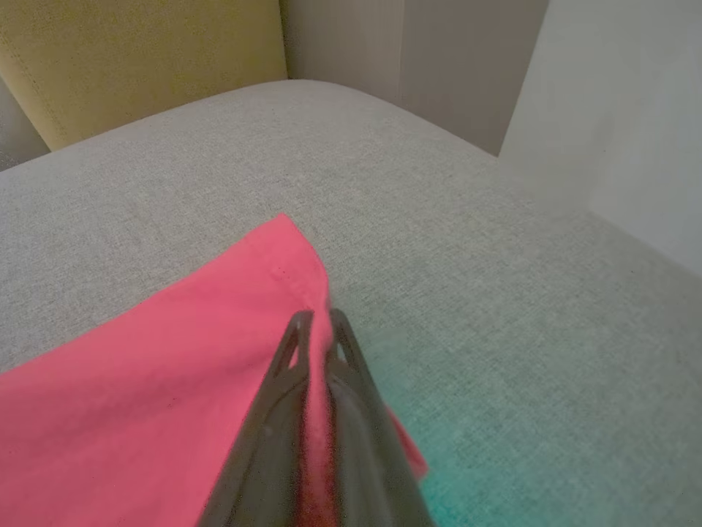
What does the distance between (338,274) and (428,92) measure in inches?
12.85

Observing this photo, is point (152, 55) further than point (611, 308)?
Yes

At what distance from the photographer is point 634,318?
0.154 metres

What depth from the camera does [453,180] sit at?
0.222m

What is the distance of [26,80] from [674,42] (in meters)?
0.658

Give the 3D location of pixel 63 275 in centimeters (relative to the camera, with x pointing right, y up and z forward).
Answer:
(-14.2, -0.5, 16.3)

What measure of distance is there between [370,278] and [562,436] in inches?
3.65

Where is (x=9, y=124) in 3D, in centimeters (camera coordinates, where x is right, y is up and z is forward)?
(-41.3, 17.1, 39.7)

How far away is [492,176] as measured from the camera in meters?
0.225

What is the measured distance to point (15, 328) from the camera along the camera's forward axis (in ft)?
0.463

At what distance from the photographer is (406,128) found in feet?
0.881

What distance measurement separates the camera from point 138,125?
298 millimetres

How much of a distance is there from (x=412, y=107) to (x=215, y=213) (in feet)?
0.970

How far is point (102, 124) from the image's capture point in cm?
37.1

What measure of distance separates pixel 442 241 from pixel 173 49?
365 millimetres

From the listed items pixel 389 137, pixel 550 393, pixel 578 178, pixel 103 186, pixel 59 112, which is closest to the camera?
pixel 550 393

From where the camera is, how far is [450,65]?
0.415 m

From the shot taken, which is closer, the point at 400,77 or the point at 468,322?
the point at 468,322

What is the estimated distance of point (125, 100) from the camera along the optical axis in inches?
14.54

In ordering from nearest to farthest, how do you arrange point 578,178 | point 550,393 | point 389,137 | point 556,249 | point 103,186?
point 550,393, point 556,249, point 103,186, point 389,137, point 578,178

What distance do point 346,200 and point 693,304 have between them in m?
0.163

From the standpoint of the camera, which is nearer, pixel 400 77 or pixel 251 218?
pixel 251 218

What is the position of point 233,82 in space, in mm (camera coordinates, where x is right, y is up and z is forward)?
(-141, 217, 434)
